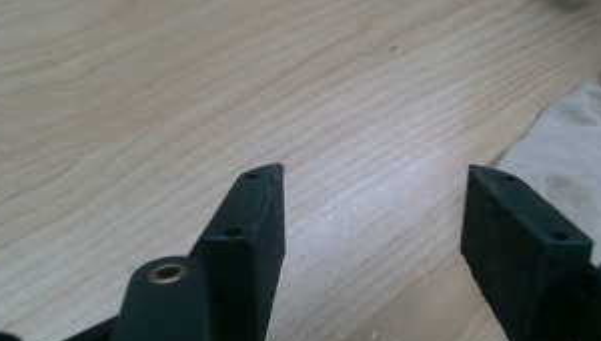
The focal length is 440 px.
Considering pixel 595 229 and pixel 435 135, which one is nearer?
pixel 595 229

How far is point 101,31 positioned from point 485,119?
19.7cm

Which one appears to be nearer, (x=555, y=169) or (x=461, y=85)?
(x=555, y=169)

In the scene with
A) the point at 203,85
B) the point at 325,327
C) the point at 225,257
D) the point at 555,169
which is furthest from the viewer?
the point at 203,85

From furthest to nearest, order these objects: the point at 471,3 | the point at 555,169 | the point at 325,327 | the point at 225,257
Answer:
1. the point at 471,3
2. the point at 555,169
3. the point at 325,327
4. the point at 225,257

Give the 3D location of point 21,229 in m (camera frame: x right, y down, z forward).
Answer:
(-0.101, 0.022, 0.165)

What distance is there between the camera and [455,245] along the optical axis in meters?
0.159

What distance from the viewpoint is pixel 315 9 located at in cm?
24.4

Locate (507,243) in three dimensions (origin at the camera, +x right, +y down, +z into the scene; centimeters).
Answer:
(3.9, 1.4, 7.9)

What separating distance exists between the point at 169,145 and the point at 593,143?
0.187 meters

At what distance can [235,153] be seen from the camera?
7.29 inches

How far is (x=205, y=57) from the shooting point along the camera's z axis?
0.723 ft

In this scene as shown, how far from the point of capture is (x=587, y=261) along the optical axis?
67 millimetres

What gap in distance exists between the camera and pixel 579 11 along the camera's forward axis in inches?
9.68

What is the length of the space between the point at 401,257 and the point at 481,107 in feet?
0.295

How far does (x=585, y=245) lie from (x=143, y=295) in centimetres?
6.9

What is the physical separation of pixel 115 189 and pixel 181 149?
0.030m

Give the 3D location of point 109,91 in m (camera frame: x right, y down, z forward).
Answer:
(-0.087, -0.036, 0.206)

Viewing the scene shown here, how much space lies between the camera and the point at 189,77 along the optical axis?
21.2 cm

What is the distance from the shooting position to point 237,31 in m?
0.232

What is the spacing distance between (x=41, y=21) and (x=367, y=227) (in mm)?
202

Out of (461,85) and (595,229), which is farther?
(461,85)

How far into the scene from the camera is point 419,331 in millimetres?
141
